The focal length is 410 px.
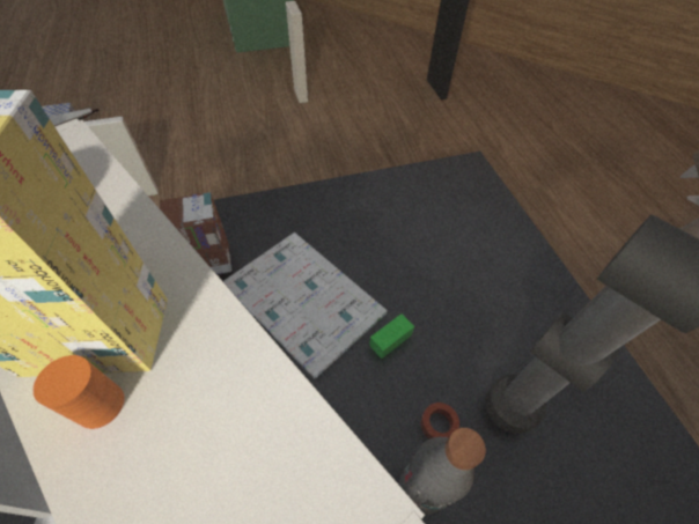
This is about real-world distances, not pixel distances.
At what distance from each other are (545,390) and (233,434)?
1.205 feet

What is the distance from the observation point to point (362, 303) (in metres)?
0.68

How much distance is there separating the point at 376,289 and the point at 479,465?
30.4cm

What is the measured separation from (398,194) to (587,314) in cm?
53.4

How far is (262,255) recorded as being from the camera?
28.83 inches

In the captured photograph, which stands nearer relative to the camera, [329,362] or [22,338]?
[22,338]

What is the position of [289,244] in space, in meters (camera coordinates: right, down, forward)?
(-0.109, -0.032, 0.748)

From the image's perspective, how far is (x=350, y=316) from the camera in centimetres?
66.1

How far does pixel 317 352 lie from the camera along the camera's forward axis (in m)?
0.62

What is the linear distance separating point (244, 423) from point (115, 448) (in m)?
0.08

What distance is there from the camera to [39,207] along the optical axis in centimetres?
18.6

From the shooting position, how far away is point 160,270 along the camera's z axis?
13.56 inches

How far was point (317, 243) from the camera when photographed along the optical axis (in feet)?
2.50

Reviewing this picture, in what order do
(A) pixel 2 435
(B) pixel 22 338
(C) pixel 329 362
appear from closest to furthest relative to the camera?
(B) pixel 22 338
(A) pixel 2 435
(C) pixel 329 362

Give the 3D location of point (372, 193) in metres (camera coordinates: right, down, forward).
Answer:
(0.046, -0.141, 0.844)

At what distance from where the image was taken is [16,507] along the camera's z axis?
437 millimetres

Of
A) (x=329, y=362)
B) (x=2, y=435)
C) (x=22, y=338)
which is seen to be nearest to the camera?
(x=22, y=338)

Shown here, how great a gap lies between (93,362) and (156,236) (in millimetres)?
128

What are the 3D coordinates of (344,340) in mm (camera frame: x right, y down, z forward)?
(-8, 122, 635)

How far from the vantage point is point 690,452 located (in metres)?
0.56

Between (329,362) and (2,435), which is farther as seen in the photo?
(329,362)

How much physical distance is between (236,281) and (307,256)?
0.424ft
